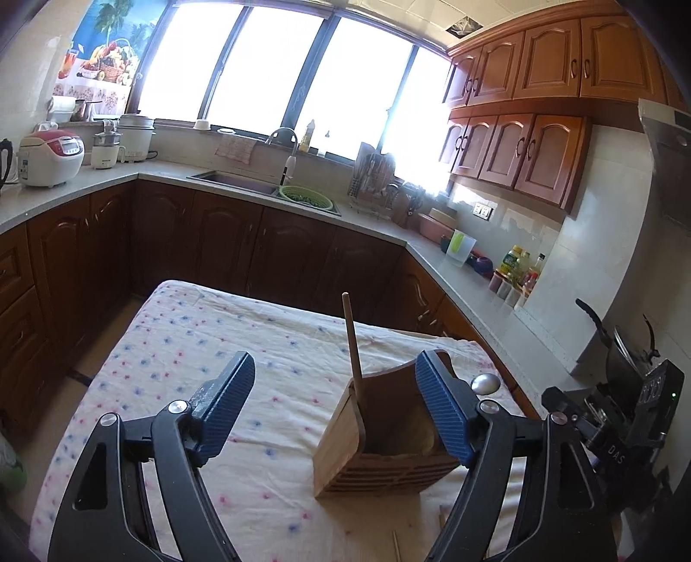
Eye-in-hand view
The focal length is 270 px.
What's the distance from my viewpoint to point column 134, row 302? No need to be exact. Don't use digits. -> One hundred twenty-four centimetres
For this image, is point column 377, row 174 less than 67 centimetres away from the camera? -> No
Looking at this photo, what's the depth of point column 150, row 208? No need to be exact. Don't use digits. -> One hundred eight centimetres
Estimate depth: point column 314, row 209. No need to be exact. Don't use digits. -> One hundred twenty-three centimetres
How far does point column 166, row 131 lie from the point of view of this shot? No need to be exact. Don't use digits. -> One hundred thirty-seven centimetres
